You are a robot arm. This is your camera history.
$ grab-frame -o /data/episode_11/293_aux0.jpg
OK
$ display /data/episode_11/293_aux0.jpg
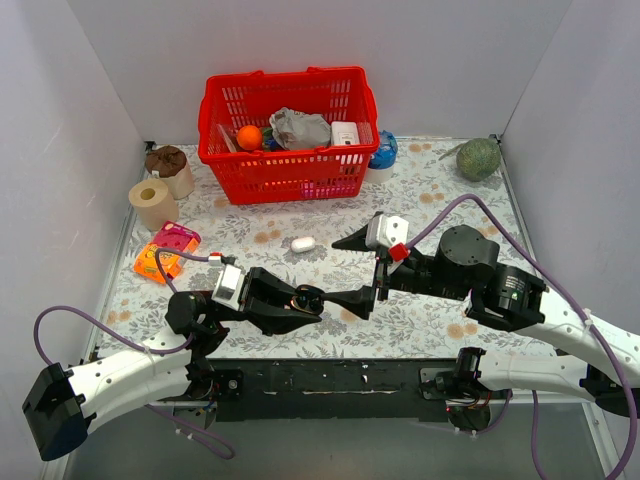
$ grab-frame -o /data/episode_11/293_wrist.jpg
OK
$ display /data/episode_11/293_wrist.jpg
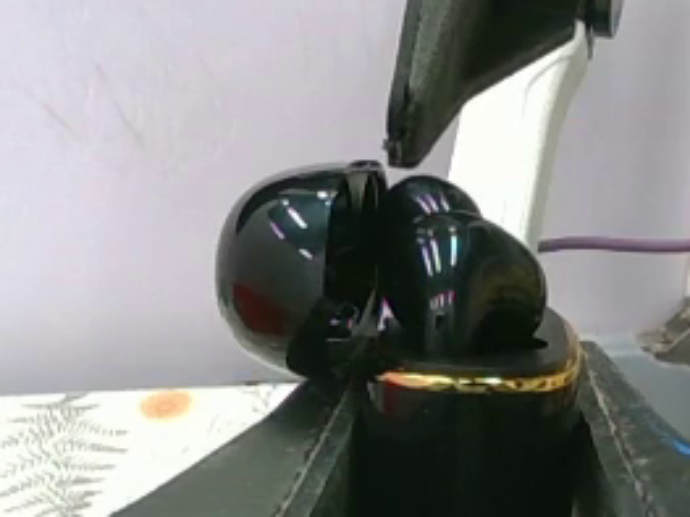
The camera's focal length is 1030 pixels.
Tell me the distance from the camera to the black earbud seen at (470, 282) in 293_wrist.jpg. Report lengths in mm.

roughly 104 mm

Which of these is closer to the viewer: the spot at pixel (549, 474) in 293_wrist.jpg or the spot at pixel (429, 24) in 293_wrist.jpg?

the spot at pixel (549, 474) in 293_wrist.jpg

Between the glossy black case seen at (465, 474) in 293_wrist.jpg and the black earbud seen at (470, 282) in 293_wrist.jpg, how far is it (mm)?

roughly 19 mm

